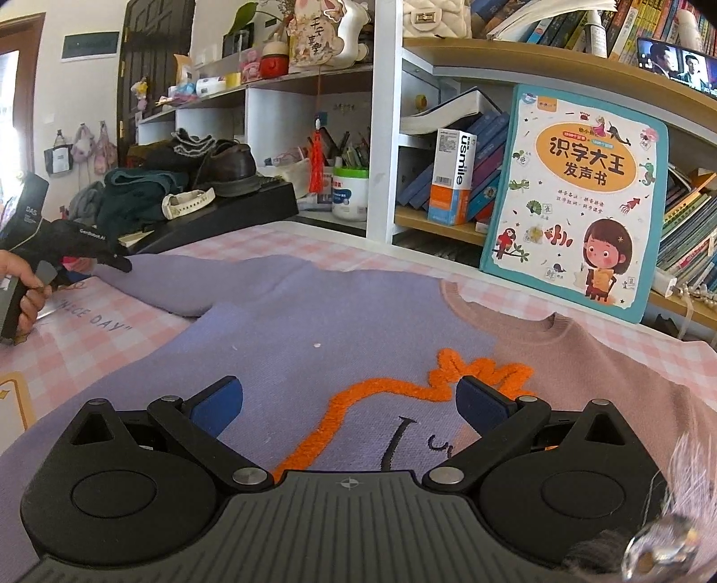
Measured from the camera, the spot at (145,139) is 42.8in away.
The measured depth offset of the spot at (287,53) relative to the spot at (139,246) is 5.4in.
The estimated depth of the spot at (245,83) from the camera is 26.4in.
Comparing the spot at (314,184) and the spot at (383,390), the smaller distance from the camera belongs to the spot at (383,390).
